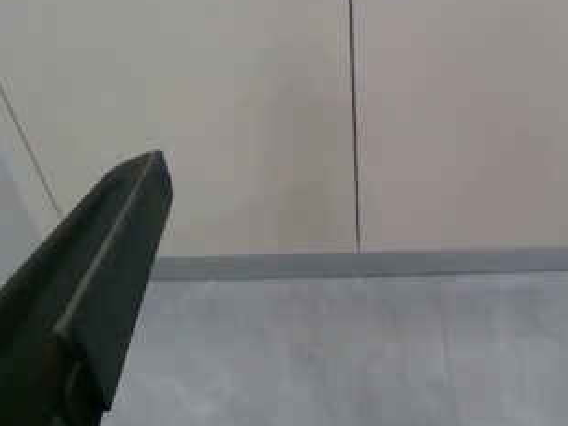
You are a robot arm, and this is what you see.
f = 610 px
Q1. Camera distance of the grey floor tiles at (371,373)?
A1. 88.6 cm.

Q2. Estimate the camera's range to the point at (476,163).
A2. 77.1 cm.

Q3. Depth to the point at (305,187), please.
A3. 81.4 cm.

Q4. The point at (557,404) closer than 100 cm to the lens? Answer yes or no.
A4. Yes.

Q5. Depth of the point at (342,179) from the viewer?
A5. 80.1 cm.

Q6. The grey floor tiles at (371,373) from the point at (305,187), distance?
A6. 29.9 cm.

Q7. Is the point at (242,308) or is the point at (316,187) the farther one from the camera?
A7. The point at (242,308).

